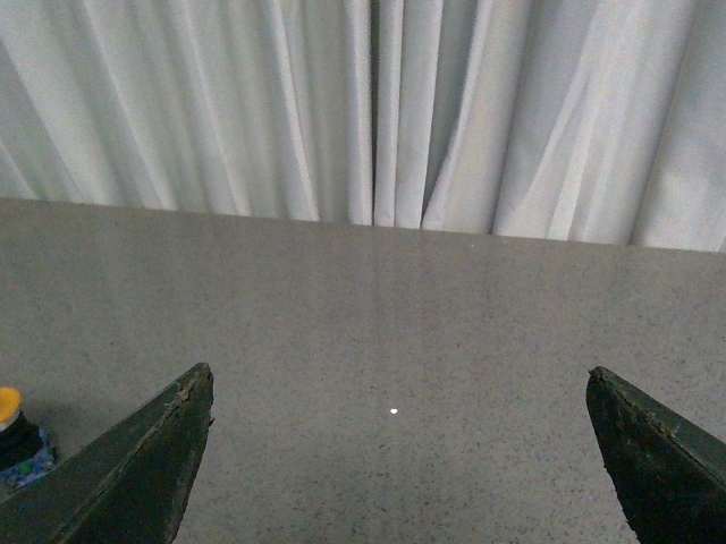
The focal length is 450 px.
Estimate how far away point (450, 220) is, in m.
0.670
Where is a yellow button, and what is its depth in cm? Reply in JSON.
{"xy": [9, 408], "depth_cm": 31.3}
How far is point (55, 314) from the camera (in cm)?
52.1
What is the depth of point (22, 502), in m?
0.061
